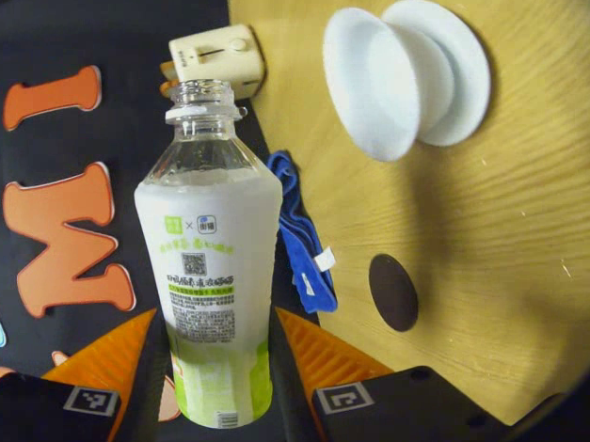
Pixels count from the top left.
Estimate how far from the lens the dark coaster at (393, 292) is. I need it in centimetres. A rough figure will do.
Looks like 25 cm.
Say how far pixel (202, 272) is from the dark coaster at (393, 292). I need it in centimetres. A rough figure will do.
20 cm
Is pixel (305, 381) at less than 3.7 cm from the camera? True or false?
False.
